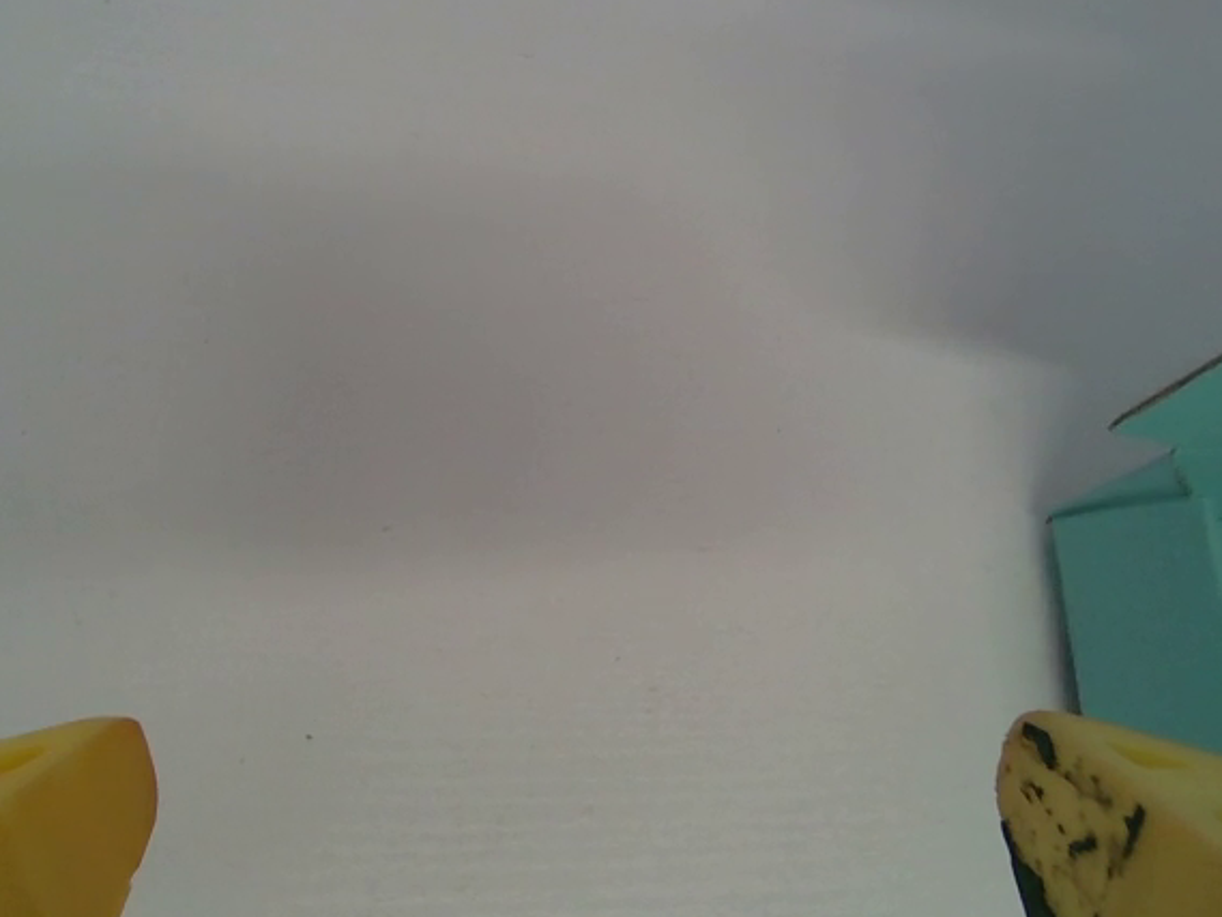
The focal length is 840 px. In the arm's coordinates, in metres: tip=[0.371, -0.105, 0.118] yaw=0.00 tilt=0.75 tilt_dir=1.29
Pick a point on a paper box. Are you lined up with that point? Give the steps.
Paper box: pixel (1156, 552)
Spot straight below the gripper: (467, 710)
Error right in the picture ≈ 0.161 m
Error up in the picture ≈ 0.036 m
Picture right, in the arm's axes = (cos(yaw), sin(yaw)) = (cos(0.00), sin(0.00)) = (1.000, 0.000)
Picture up, in the arm's axes = (-sin(yaw), cos(yaw)) = (0.000, 1.000)
Move = error right * picture right + error up * picture up = 0.161 * (1.000, 0.000) + 0.036 * (0.000, 1.000) = (0.161, 0.036) m
Goal = tip + move = (0.371, -0.105) + (0.161, 0.036) = (0.532, -0.069) m
Length of the move = sqrt(0.161^2 + 0.036^2) = 0.165 m
Lined up (within 0.02 m)? 0.165 >= 0.02, so no
